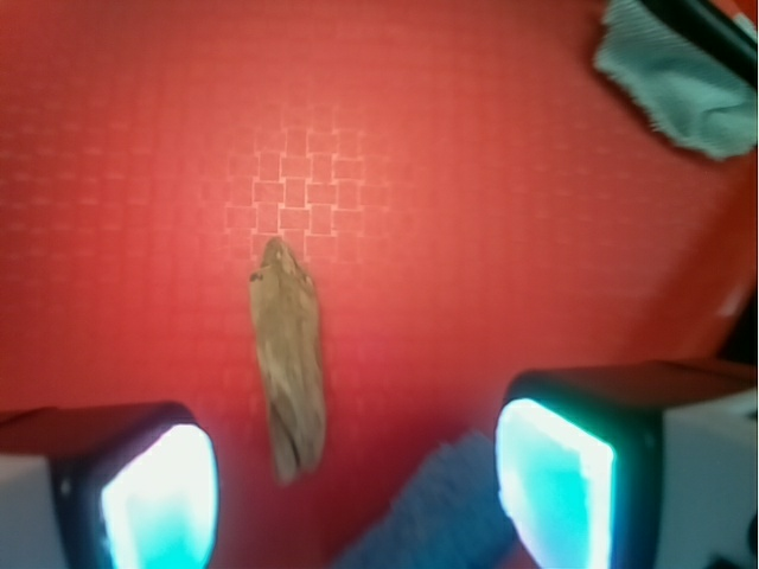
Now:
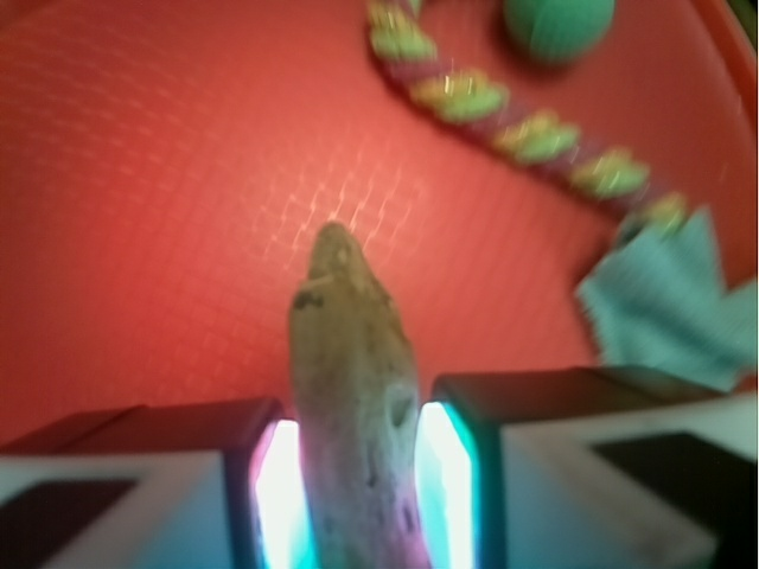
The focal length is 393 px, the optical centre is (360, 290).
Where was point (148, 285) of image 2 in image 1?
[147, 216]
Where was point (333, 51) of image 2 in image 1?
out of view
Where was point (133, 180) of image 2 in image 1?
[92, 115]
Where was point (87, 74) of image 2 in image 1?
[14, 38]
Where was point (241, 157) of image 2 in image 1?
[196, 48]
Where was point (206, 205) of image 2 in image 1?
[178, 110]
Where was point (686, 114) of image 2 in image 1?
out of view
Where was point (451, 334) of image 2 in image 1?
[490, 152]
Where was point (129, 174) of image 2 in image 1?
[87, 111]
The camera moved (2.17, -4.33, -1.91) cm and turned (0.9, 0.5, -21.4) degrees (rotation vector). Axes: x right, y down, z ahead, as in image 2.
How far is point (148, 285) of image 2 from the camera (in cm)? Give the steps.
In image 1: (147, 216)
Lens distortion: small
With the camera's turn undone = (147, 216) rotated by (-0.9, -0.5, 21.4) degrees = (184, 149)
Shift in y = 149 − 285 = -136 px
Pixels from centre = 149 − 290 = -141 px
Depth = (focal length × move down − pixels from centre × move ahead) / shift = (393 × (-4.33) − (-141) × (-1.91)) / (-136) = (-1701.69 − 269.31) / (-136) = -1971 / (-136) = 14.5 cm
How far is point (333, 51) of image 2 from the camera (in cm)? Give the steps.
In image 1: out of view, so can't triangulate
Depth ≈ 14.7 cm
